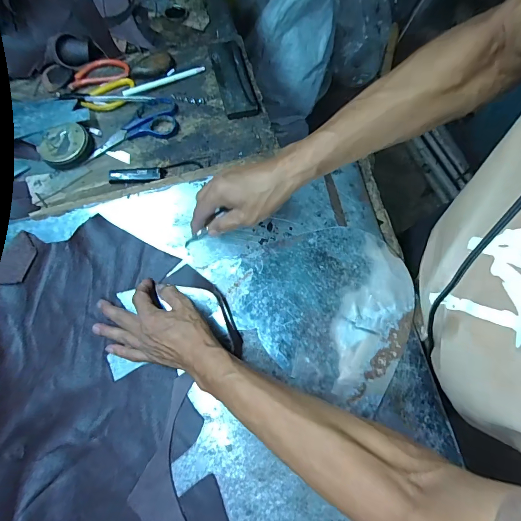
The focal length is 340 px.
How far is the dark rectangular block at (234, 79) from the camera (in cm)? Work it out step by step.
Edges: (222, 41), (245, 117)
Physical size parallel to the image plane: about 13.3 cm
Size in pixels = sqrt((245 - 222)^2 + (117 - 41)^2) = 79 px
Distance = focal length * physical size / size in pixels = 340 * 13.3 / 79 = 57.2 cm
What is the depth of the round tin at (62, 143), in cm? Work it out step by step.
Edges: (37, 146), (94, 146)
Physical size parallel to the image plane: about 8.9 cm
Size in pixels = 94 - 37 = 57 px
Distance = focal length * physical size / size in pixels = 340 * 8.9 / 57 = 53.1 cm
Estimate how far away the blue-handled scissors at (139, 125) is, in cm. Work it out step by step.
Edges: (90, 156), (178, 131)
Physical size parallel to the image plane: about 14.7 cm
Size in pixels = sqrt((178 - 90)^2 + (156 - 131)^2) = 91 px
Distance = focal length * physical size / size in pixels = 340 * 14.7 / 91 = 54.9 cm
